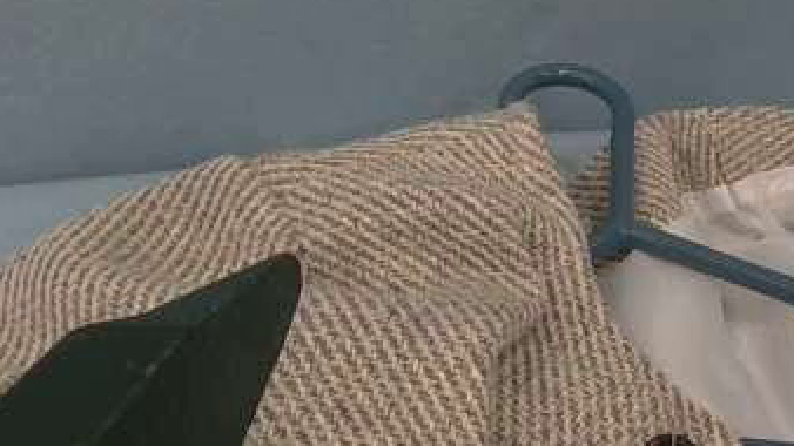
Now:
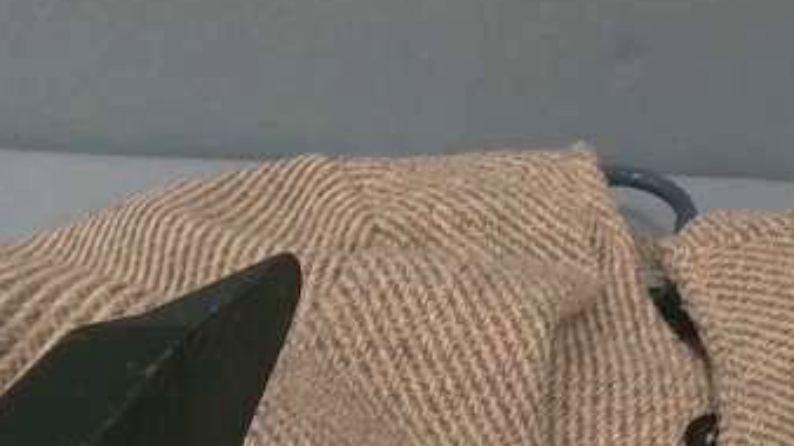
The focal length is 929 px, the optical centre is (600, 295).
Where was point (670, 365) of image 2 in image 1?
[622, 377]
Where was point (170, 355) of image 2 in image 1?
on the gripper
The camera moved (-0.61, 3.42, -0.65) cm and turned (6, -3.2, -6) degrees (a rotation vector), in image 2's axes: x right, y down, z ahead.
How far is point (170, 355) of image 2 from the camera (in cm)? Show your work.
Same point in image 1: it moves with the camera, so can't triangulate
Depth by eye ≈ 9.3 cm
